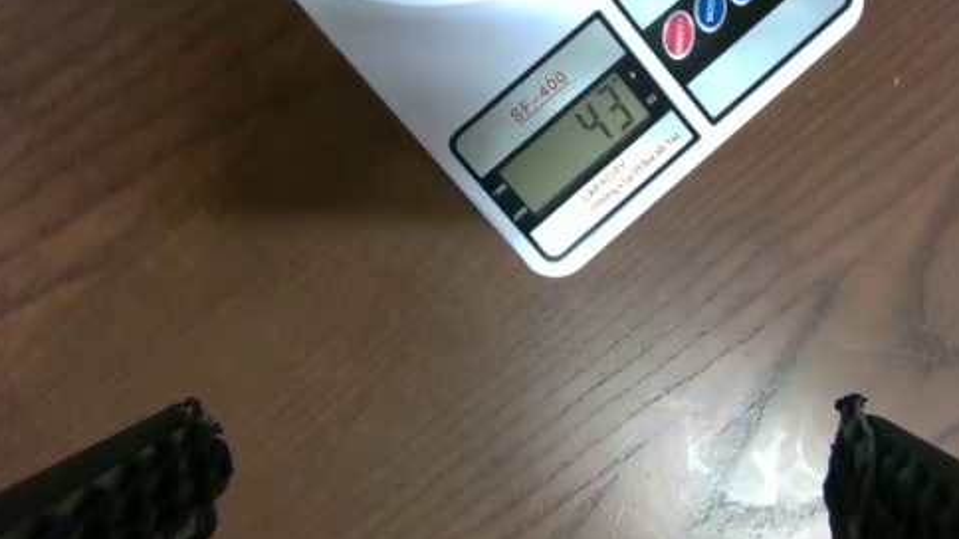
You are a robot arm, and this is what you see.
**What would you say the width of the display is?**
19 millimetres

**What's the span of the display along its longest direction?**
51 millimetres

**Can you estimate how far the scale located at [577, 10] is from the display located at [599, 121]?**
37 millimetres

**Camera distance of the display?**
217 millimetres

